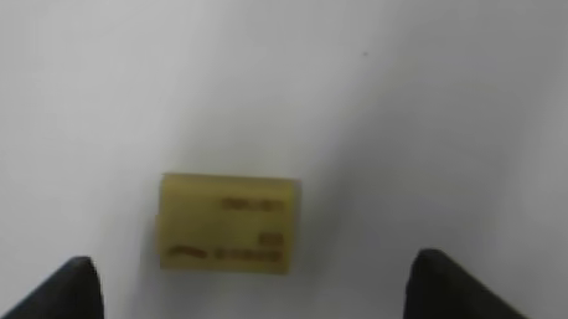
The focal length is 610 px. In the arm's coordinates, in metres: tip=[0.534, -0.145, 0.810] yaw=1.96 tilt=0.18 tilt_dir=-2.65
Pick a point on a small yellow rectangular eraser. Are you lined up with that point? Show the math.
Small yellow rectangular eraser: pixel (227, 222)
Where the gripper would land: (255, 256)
Gap right in the image: about -0.006 m
Gap up in the image: about 0.008 m
Image right, in the arm's axes = (cos(yaw), sin(yaw)) = (cos(1.96), sin(1.96)) = (-0.379, 0.925)
Image up, in the arm's axes = (-sin(yaw), cos(yaw)) = (-0.925, -0.379)
Move = gap right * image right + gap up * image up = -0.006 * (-0.379, 0.925) + 0.008 * (-0.925, -0.379) = (-0.005, -0.009) m
New position = tip + move = (0.534, -0.145) + (-0.005, -0.009) = (0.529, -0.154) m
Distance to move = sqrt((-0.005)^2 + (-0.009)^2) = 0.010 m
Lined up (within 0.02 m)? 0.010 < 0.02, so yes
